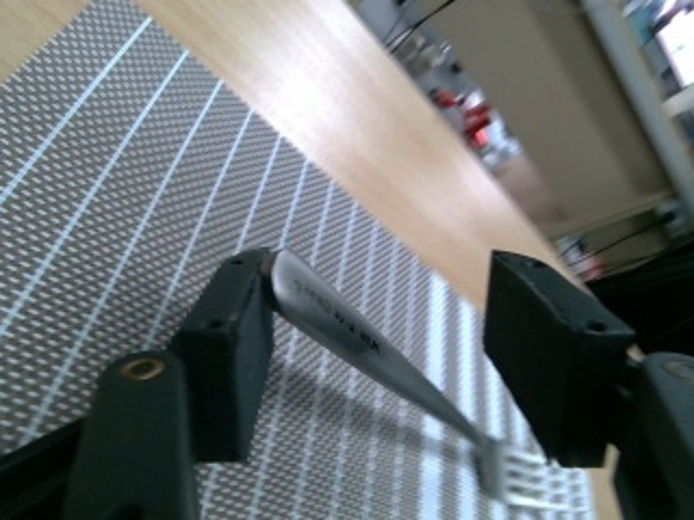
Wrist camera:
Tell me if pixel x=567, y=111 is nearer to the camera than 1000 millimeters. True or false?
false

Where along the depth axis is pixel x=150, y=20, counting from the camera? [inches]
Pixel x=150, y=20 sits about 5.4 inches away.

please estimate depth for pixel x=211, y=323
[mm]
Maybe 69 millimeters.

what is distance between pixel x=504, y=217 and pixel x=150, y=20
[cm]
Just about 23.1 centimeters.

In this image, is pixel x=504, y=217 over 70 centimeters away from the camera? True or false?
false

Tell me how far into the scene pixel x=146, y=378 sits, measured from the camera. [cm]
6.2 centimeters from the camera.

